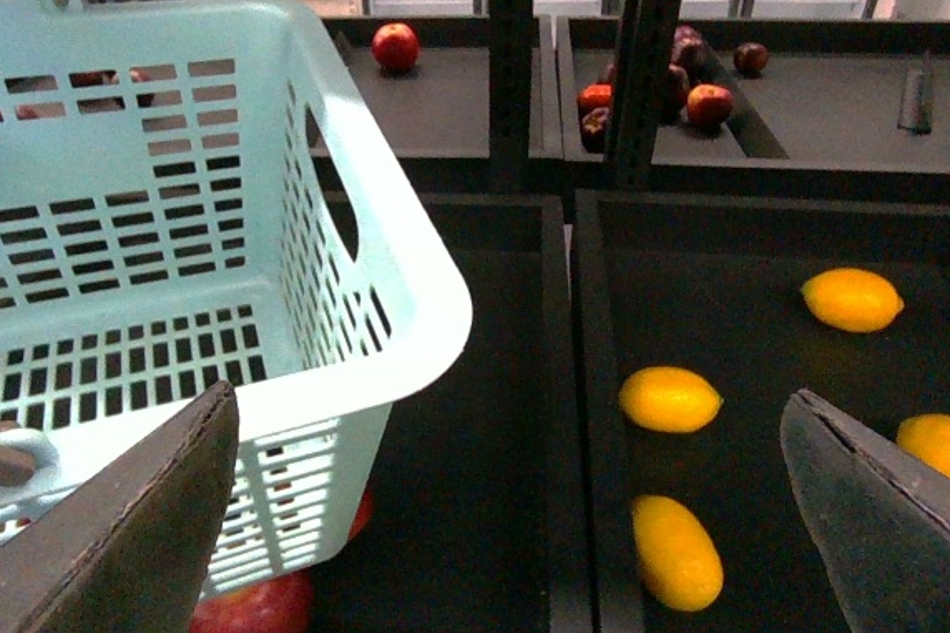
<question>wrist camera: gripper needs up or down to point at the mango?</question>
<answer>Down from the camera's view.</answer>
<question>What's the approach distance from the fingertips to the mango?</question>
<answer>Still 0.22 m.</answer>
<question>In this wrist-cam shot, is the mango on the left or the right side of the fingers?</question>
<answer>For the mango, it's right.</answer>
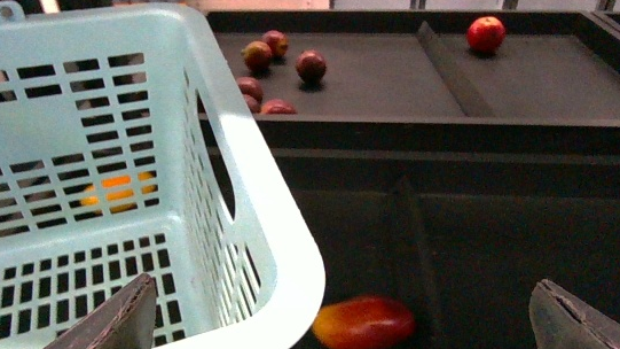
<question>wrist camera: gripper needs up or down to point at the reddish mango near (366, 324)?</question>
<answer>Down from the camera's view.</answer>
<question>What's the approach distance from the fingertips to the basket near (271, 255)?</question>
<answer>Still 0.07 m.</answer>
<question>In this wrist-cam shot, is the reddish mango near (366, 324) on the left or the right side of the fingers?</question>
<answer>For the reddish mango near (366, 324), it's right.</answer>
